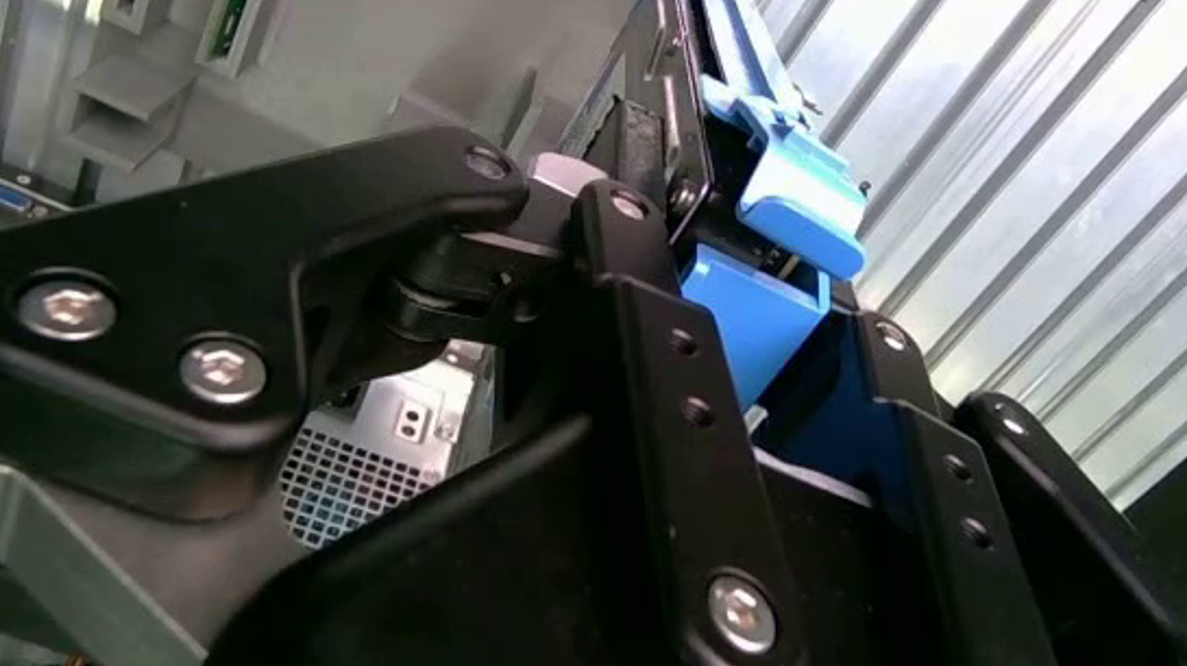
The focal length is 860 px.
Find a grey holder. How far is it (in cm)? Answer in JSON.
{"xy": [129, 101], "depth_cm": 31.8}
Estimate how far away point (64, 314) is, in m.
0.065
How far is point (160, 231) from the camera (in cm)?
7.6
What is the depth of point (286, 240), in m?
0.082
